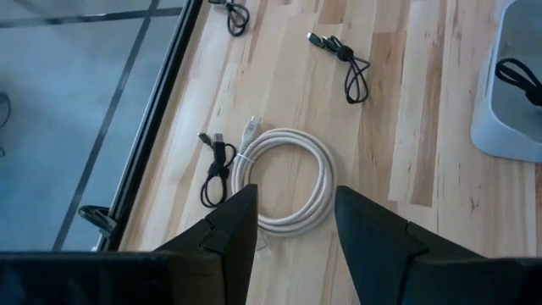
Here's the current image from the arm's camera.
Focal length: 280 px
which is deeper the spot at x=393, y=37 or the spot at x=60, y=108 spot at x=60, y=108
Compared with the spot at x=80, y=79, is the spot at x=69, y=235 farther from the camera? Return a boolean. false
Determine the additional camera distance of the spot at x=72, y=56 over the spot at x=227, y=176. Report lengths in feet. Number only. 6.1
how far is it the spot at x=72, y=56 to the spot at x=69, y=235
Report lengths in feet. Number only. 4.9
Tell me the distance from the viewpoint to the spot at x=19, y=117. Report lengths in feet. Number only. 7.3
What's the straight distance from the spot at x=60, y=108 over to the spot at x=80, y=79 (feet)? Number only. 0.9
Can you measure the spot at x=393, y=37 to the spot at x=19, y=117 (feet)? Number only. 9.5
